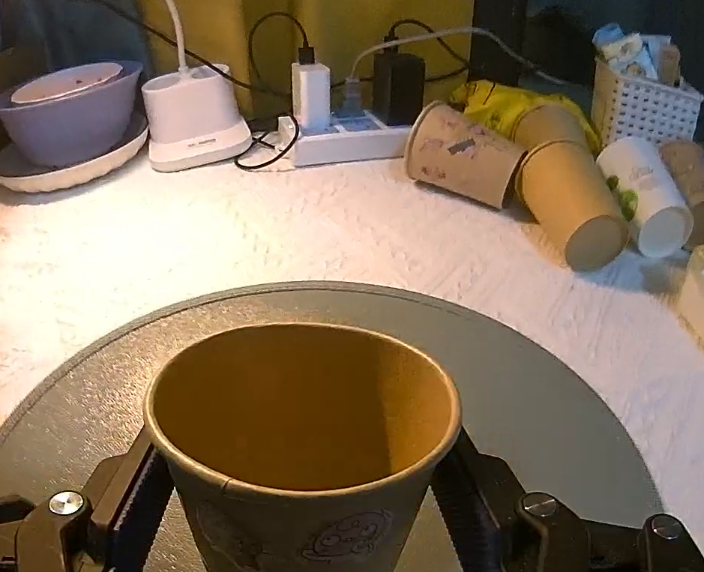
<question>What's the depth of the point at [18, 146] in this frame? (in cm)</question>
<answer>Around 35.1 cm.</answer>
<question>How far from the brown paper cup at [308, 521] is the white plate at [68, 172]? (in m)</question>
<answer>Around 0.396 m.</answer>
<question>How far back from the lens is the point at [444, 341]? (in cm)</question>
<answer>Around 24.0 cm.</answer>
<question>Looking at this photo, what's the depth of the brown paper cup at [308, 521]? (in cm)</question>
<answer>Around 7.6 cm.</answer>
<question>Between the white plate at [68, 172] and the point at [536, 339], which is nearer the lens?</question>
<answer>The point at [536, 339].</answer>
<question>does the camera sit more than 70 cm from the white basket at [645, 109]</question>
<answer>No.</answer>
